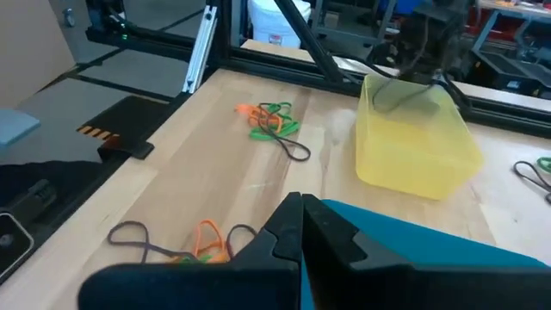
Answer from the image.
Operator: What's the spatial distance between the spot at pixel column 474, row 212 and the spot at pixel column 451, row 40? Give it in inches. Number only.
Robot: 10.1
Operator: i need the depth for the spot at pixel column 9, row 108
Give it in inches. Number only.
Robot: 63.3
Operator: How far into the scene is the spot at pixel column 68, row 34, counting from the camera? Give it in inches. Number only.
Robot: 102.8
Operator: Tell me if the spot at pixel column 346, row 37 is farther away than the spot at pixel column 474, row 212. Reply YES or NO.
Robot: YES.
